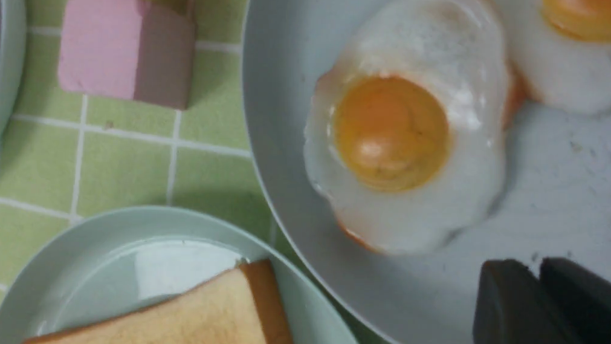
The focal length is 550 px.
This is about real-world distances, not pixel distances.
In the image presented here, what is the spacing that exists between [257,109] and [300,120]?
1.6cm

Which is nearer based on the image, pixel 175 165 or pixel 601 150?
pixel 601 150

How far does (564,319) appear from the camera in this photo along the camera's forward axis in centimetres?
9.2

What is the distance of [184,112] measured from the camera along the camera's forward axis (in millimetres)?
225

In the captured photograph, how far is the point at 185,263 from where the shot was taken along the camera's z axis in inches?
8.63

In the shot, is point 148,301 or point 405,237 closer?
point 405,237

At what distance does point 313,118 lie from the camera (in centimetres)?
19.8

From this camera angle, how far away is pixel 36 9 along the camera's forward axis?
25.1 cm

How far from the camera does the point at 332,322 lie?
0.191 m

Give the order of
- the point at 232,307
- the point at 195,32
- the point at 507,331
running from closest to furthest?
1. the point at 507,331
2. the point at 232,307
3. the point at 195,32

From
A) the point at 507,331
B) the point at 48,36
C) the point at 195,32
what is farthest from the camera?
the point at 48,36

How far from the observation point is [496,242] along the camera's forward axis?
17.8 cm

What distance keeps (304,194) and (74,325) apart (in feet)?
0.404

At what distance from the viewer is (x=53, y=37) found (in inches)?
9.77

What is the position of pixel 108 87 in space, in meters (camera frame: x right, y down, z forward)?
(-0.069, -0.030, 0.194)

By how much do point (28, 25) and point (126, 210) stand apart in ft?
0.363

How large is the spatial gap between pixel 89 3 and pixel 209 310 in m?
0.117

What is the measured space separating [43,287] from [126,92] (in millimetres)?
103

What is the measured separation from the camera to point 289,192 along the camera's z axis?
195 millimetres

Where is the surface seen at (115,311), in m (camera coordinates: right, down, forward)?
(-0.079, 0.058, 0.231)

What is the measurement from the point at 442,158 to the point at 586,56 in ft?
0.170

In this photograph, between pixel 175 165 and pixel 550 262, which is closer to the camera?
pixel 550 262

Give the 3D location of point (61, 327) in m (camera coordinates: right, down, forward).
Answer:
(-0.107, 0.068, 0.242)
